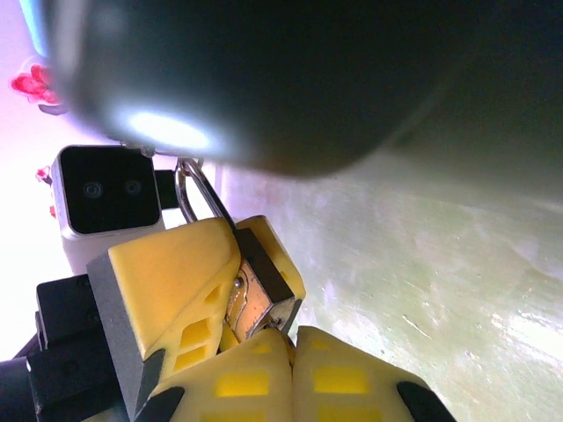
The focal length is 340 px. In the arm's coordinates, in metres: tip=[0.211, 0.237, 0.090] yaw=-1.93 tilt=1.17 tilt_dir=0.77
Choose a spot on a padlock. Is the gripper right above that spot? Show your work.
Padlock: at (256, 294)
Spot straight below the gripper: (483, 303)
Error right in the picture ≈ -0.002 m
Error up in the picture ≈ 0.014 m
Picture right, in the arm's axes = (cos(yaw), sin(yaw)) = (cos(-1.93), sin(-1.93)) = (-0.352, -0.936)
Picture up, in the arm's axes = (-sin(yaw), cos(yaw)) = (0.936, -0.352)
Move = error right × picture right + error up × picture up = -0.002 × (-0.352, -0.936) + 0.014 × (0.936, -0.352) = (0.014, -0.003) m
Goal = tip + move = (0.211, 0.237) + (0.014, -0.003) = (0.225, 0.234) m
Distance to move = √(0.014² + (-0.003)²) = 0.014 m
Lined up (within 0.02 m)? 0.014 < 0.02, so yes
